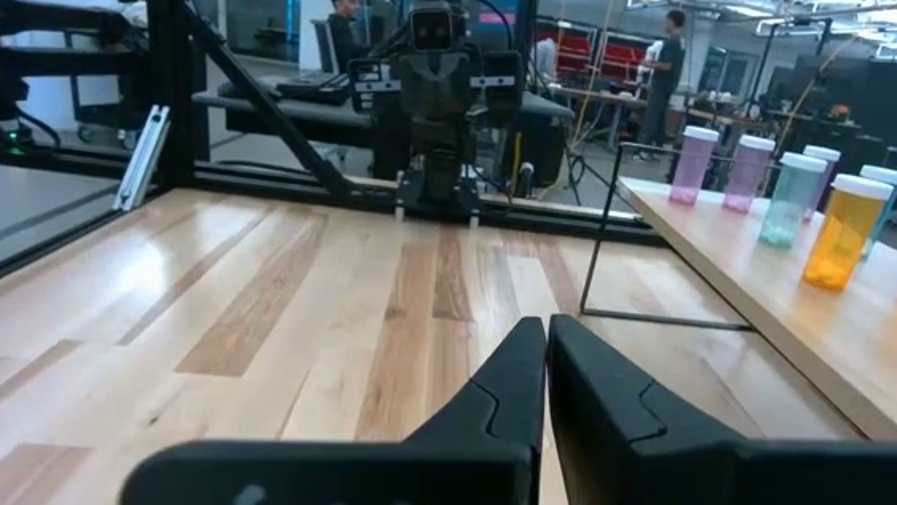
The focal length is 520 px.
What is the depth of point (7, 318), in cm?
38.6
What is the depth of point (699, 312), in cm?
59.6
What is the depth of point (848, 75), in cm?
348.9
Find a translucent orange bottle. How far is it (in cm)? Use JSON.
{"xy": [861, 194], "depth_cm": 26.9}
